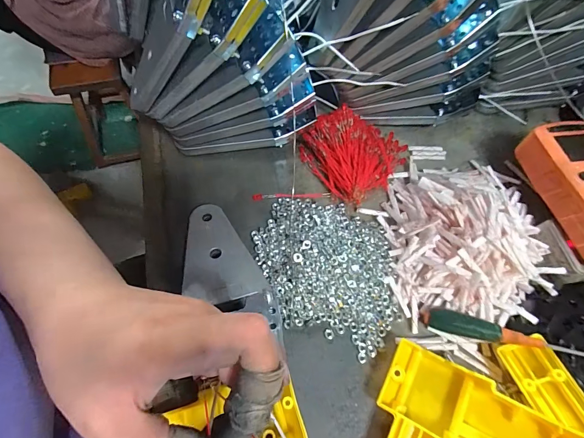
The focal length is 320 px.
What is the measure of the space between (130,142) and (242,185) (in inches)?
48.46

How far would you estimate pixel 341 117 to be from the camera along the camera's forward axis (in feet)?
1.000

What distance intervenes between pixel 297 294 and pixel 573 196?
230 millimetres

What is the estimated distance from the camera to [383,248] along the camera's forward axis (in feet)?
0.905

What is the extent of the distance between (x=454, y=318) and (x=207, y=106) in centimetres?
25.8

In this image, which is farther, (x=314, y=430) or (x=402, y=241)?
(x=402, y=241)

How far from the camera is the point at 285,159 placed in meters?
0.327

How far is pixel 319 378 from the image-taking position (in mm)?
239

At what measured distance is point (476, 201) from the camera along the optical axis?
26.4 cm

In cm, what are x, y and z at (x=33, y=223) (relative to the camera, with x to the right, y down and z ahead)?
(-17.3, 0.3, 21.1)

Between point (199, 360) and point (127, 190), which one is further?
point (127, 190)

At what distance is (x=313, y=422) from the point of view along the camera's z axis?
225 millimetres

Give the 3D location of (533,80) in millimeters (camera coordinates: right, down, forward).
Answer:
(248, -142, 332)

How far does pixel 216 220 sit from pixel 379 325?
6.25 inches

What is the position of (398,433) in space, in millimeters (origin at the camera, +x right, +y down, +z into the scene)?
(69, 139, 210)

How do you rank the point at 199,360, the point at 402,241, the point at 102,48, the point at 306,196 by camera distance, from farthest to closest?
the point at 102,48
the point at 306,196
the point at 402,241
the point at 199,360

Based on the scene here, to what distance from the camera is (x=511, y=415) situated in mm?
210

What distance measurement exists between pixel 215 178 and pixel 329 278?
0.494 ft

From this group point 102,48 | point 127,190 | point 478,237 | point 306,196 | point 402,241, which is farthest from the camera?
point 127,190

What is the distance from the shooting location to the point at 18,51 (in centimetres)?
142.0

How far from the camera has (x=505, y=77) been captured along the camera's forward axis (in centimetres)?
32.7

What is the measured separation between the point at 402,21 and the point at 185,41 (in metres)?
0.152

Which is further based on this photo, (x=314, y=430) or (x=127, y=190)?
(x=127, y=190)
